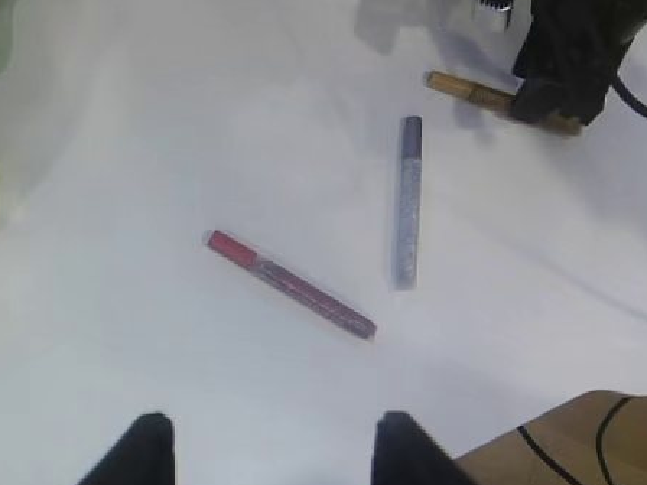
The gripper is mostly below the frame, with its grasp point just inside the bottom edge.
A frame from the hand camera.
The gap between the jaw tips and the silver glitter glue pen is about 42.5 cm.
